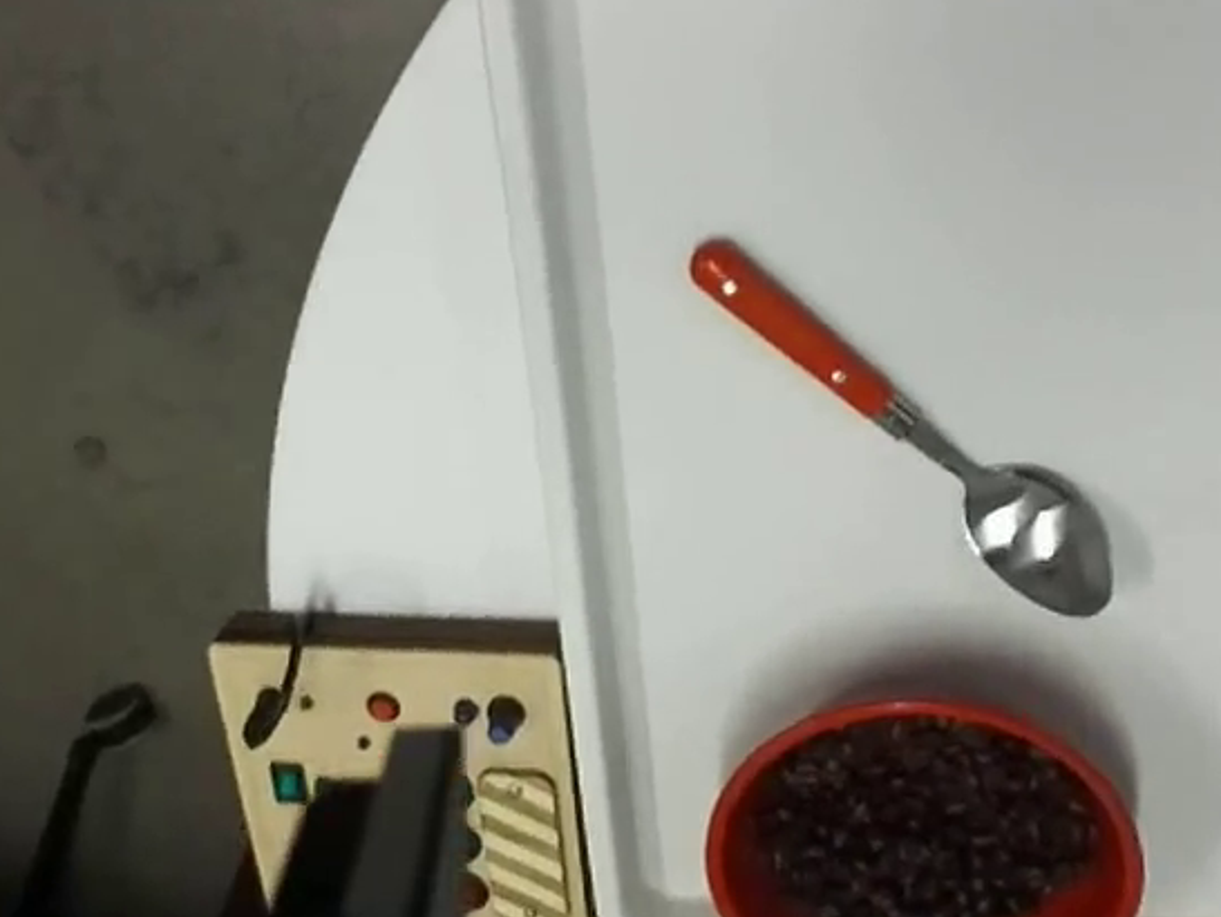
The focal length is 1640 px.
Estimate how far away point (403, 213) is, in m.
0.631
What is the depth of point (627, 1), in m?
0.563
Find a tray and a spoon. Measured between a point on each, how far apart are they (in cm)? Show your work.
Tray: pixel (1155, 97), depth ≈ 53.3 cm
Spoon: pixel (1025, 511), depth ≈ 61.3 cm
Gap across the image ≈ 13.2 cm
Depth gap = 61.3 - 53.3 = 8.0 cm
Distance = sqrt(gap across the image^2 + depth gap^2) = sqrt(13.2^2 + 8.0^2) = 15.4 cm
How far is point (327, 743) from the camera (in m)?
0.740
